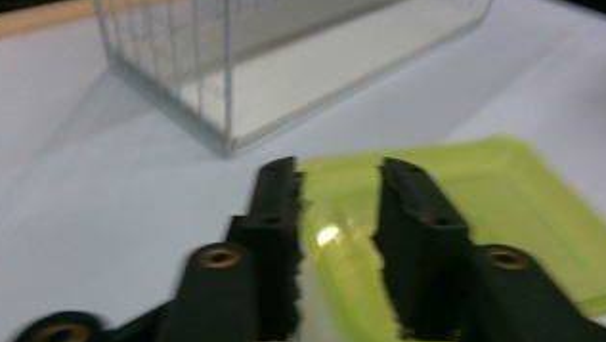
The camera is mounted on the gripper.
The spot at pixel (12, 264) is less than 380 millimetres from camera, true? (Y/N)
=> Y
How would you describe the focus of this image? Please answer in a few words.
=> Soft and blurry
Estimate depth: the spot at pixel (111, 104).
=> around 313 millimetres
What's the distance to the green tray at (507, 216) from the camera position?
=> around 266 millimetres
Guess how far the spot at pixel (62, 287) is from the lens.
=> around 199 millimetres
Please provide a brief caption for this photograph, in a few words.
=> Gripper above a green tray
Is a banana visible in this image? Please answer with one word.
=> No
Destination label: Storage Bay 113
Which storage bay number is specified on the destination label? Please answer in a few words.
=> Storage Bay 113
